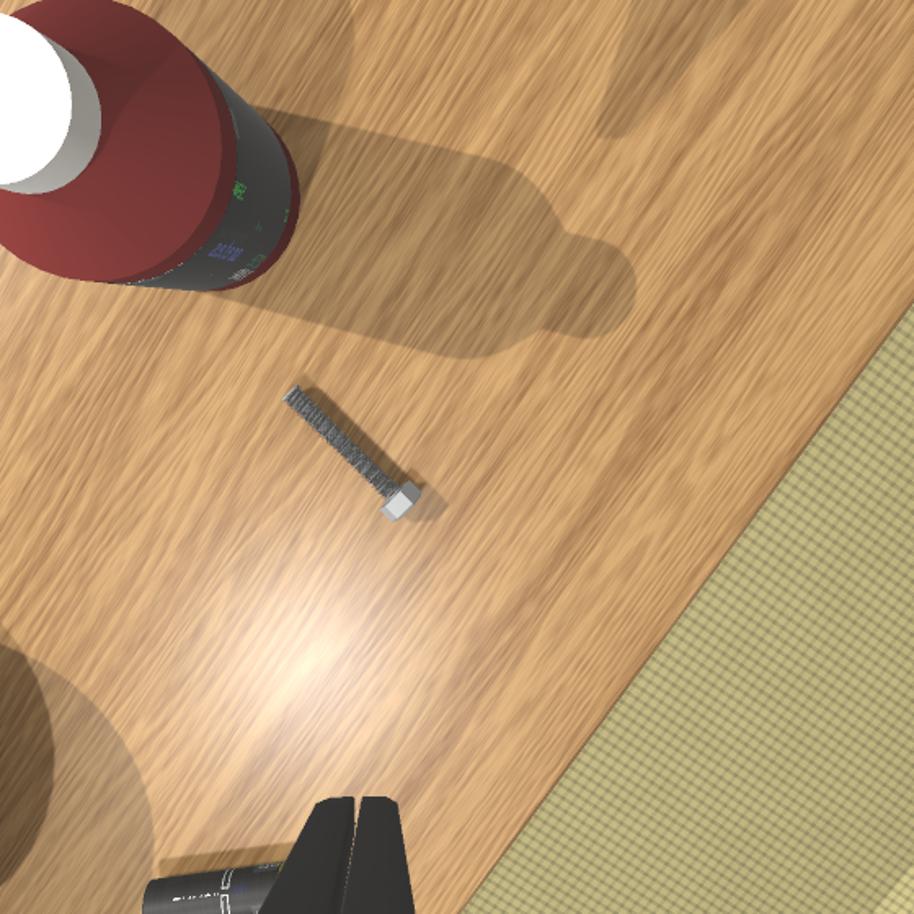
From the end effector fingertips to the battery it is 25.9 centimetres.
The sideways correction needed to align the end effector with the spot at 204,28 is 6.8 centimetres to the left.
The up/down move of the end effector in its own frame that lines it up with the bolt is 0.2 centimetres up.
Depth-wise, along the approach, the bolt lies in front of the fingers by 20.3 centimetres.
